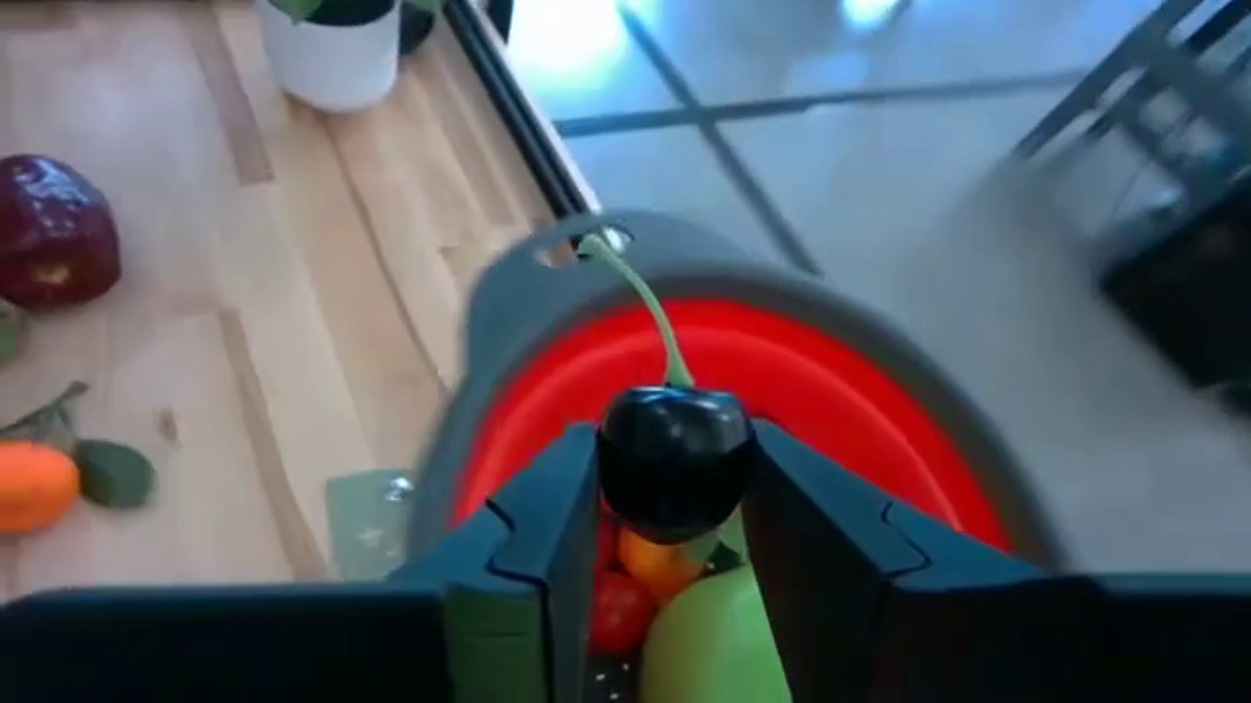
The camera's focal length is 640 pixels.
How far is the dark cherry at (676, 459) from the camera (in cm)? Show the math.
Physical size ≈ 2.4 cm
Opposite edges: (676, 387), (676, 541)
Apparent size = 541 - 387 = 154 px
Depth = focal length · physical size / apparent size = 640 · 2.4 / 154 = 10.0 cm
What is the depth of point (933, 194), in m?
2.172
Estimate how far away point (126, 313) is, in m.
0.364
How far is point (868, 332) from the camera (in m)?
0.229
